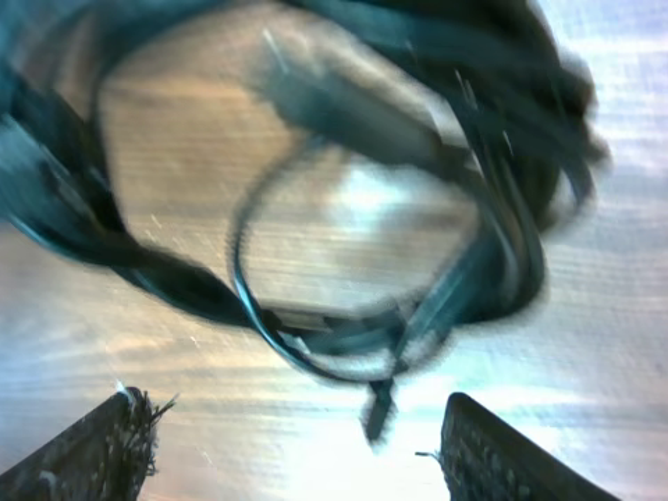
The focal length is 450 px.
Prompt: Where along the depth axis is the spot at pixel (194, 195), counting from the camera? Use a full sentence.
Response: The estimated depth of the spot at pixel (194, 195) from the camera is 26.6 centimeters.

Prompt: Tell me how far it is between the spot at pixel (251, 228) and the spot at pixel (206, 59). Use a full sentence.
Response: The distance of the spot at pixel (251, 228) from the spot at pixel (206, 59) is about 9.8 centimeters.

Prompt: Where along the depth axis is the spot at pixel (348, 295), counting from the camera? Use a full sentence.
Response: The estimated depth of the spot at pixel (348, 295) from the camera is 25.2 centimeters.

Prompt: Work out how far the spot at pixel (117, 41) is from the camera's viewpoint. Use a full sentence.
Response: The camera sees the spot at pixel (117, 41) at a depth of 26.0 centimeters.

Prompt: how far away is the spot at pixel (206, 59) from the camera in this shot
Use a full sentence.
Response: From the viewpoint of this photo, the spot at pixel (206, 59) is 24.7 centimeters away.

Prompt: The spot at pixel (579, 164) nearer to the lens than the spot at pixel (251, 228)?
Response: yes

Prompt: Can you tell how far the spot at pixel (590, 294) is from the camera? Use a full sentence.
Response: As far as I can tell, the spot at pixel (590, 294) is 21.9 centimeters from the camera.

